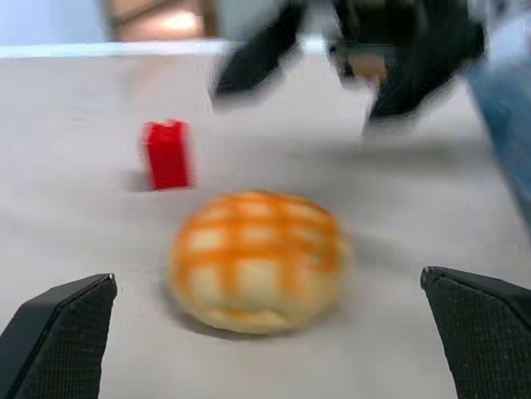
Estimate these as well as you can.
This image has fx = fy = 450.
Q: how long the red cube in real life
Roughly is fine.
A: 5 centimeters
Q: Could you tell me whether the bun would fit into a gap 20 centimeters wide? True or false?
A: True
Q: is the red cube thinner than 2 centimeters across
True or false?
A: False
